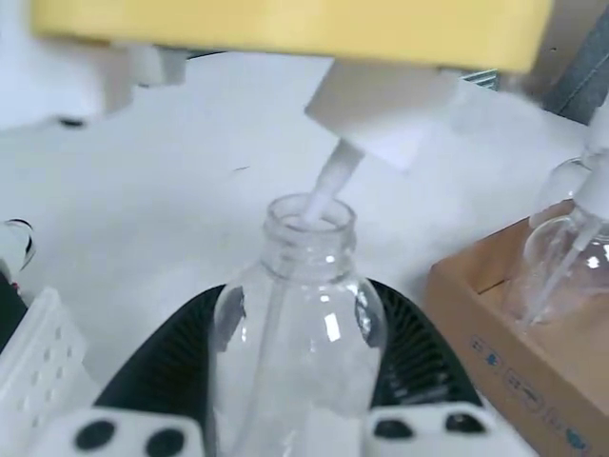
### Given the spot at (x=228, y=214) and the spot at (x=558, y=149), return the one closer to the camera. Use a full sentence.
Checking the spot at (x=228, y=214) against the spot at (x=558, y=149), the one with less depth is the spot at (x=228, y=214).

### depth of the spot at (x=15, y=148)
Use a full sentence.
From the look of it, the spot at (x=15, y=148) is 408 mm from the camera.

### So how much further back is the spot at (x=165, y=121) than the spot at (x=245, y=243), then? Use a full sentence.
Measured from the camera, the spot at (x=165, y=121) sits behind the spot at (x=245, y=243) by 132 mm.

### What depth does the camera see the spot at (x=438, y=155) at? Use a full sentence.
Relative to the camera, the spot at (x=438, y=155) sits at a depth of 443 mm.

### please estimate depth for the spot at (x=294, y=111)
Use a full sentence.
The distance between the lens and the spot at (x=294, y=111) is 468 mm.

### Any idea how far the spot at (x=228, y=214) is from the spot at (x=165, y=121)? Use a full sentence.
A string stretched from the spot at (x=228, y=214) to the spot at (x=165, y=121) would measure 173 mm.

